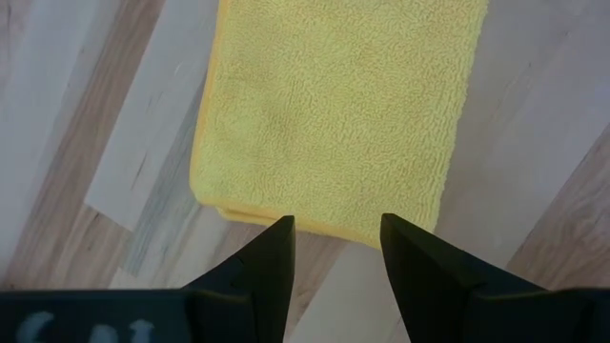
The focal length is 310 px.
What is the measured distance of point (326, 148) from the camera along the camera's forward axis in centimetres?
18.9

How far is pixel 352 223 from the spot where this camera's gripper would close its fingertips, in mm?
86

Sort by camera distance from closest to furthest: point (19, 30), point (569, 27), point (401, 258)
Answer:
point (401, 258) → point (569, 27) → point (19, 30)

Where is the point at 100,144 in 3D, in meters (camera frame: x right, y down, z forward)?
(-0.144, -0.021, 0.213)

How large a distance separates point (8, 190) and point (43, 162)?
0.130ft

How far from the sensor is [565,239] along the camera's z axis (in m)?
0.17

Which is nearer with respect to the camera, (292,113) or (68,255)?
(292,113)

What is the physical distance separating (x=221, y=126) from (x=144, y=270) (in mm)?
120

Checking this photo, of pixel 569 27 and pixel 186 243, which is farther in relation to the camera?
pixel 186 243

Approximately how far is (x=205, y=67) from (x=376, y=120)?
0.11 metres

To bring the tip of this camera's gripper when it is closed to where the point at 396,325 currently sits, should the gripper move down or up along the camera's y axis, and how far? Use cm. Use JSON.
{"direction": "down", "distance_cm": 7.8}

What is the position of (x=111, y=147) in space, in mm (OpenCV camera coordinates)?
(-136, -19, 212)

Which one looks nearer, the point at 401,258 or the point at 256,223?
the point at 401,258

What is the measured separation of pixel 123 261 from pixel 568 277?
0.947 ft

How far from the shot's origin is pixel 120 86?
0.20m

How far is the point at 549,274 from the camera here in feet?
0.59

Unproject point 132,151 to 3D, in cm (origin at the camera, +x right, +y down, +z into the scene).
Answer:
(-12.0, -1.6, 21.0)

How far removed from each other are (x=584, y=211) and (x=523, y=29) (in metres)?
0.11

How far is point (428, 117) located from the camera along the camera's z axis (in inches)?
7.03

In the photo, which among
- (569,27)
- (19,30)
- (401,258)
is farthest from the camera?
(19,30)

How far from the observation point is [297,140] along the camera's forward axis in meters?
0.19

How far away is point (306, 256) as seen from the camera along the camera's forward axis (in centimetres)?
20.1

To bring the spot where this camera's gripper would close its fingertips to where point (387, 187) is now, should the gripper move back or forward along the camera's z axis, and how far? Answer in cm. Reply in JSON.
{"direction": "forward", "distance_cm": 7.8}

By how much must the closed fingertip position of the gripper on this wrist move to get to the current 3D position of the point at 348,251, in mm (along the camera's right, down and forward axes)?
(16, 29, 86)

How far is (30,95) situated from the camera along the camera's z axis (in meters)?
0.22

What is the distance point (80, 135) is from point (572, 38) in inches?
12.14

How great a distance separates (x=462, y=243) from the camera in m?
0.18
